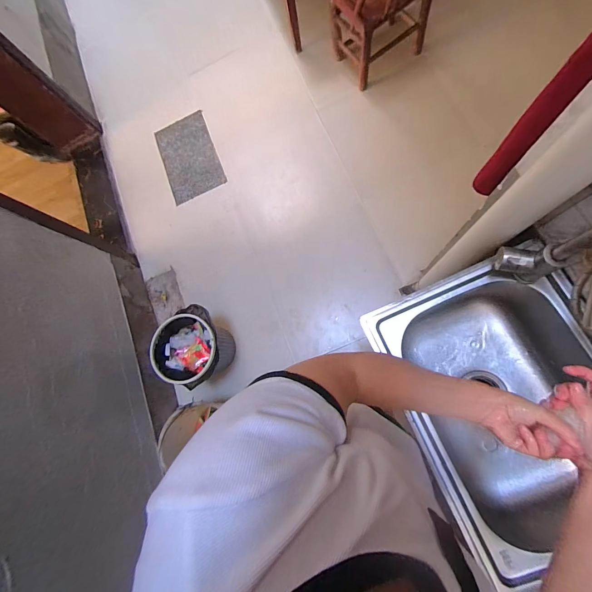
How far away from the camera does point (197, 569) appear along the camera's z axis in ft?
0.493

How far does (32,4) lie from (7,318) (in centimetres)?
153.8

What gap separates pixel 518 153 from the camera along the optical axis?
1.959 feet

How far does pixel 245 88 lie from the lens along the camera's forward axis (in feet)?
5.006

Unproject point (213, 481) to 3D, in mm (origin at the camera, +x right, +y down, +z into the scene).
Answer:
(-46, 104, 172)

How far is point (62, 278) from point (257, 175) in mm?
941

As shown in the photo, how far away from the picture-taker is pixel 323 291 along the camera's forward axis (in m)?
1.372

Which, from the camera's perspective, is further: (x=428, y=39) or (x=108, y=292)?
(x=428, y=39)

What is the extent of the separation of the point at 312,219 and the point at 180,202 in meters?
0.667

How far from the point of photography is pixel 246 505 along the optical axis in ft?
0.548

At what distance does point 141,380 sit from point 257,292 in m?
0.592

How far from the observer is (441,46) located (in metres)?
1.358

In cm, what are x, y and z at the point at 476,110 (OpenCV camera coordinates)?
(79.8, -82.2, 135.8)

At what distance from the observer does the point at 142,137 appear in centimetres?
153.3

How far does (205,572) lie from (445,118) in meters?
1.815

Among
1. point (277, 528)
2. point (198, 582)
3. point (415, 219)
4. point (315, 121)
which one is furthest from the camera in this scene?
point (315, 121)

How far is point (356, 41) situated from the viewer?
1.317m

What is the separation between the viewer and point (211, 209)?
4.947 feet

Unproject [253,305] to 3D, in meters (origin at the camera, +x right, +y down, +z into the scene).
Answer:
(-0.197, 0.045, 1.422)

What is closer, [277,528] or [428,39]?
[277,528]

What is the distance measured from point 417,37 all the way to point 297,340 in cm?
145.7

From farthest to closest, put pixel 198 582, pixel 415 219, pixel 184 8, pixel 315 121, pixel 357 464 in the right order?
pixel 184 8, pixel 315 121, pixel 415 219, pixel 357 464, pixel 198 582
